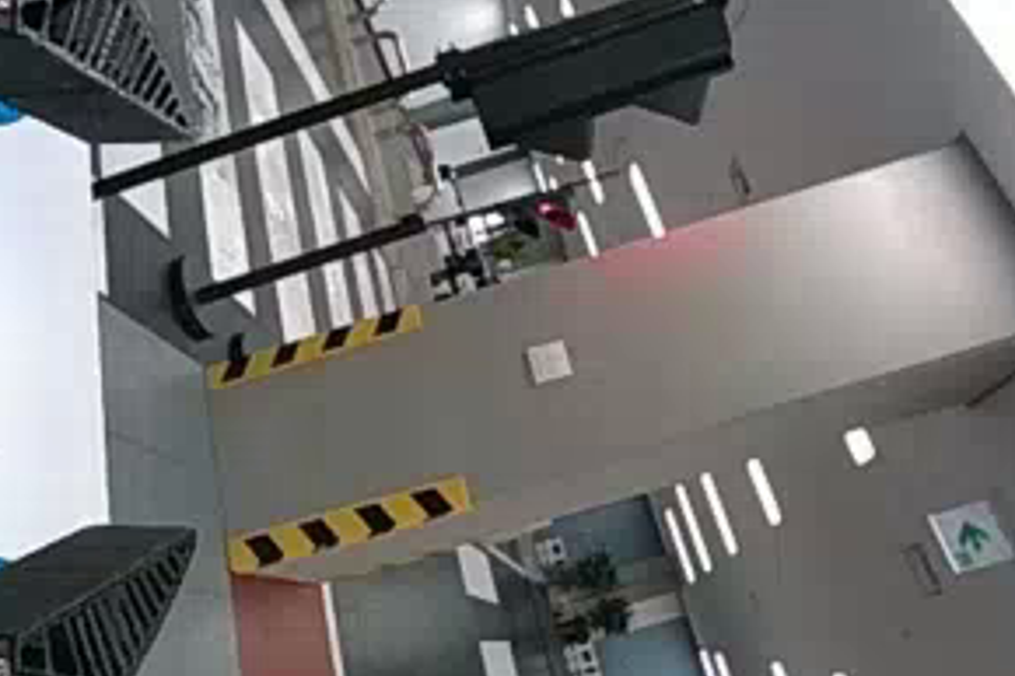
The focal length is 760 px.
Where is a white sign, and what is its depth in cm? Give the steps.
Location: (974, 541)
Edges: (942, 551), (1000, 526)
Size in the image = sqrt((1000 - 942)**2 + (551 - 526)**2) = 63 px
Physical size ~ 24.1 cm
Distance from the camera = focal length * physical size / size in the image = 760 * 24.1 / 63 = 290.7 cm
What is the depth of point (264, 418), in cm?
258.7
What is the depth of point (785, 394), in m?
2.28
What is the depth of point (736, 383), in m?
2.32
